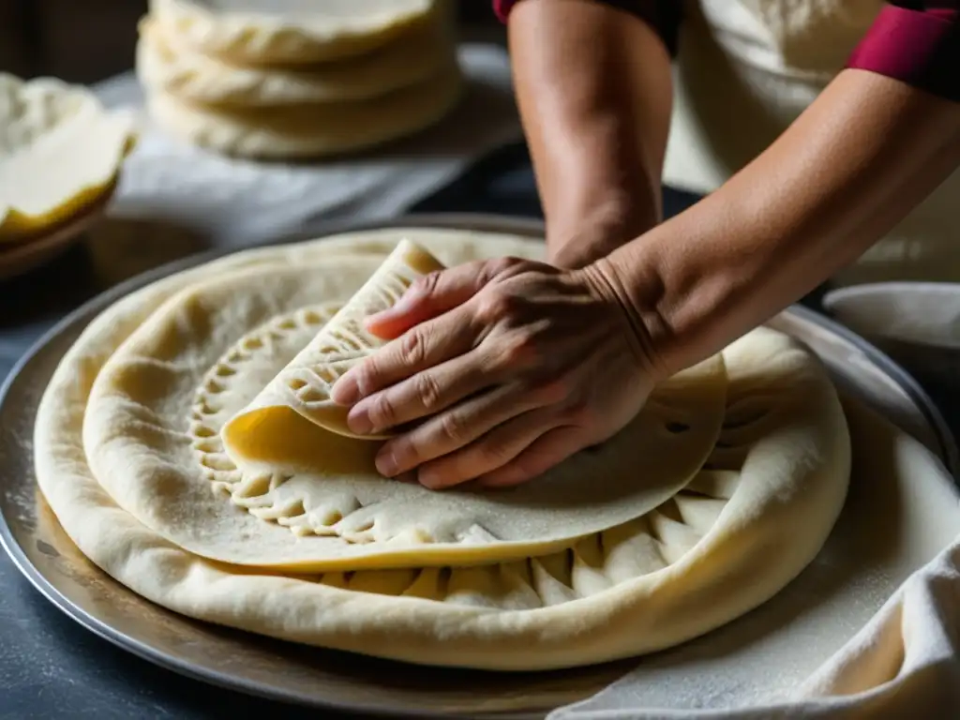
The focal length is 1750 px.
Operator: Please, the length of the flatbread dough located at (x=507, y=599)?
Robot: 42.0 cm
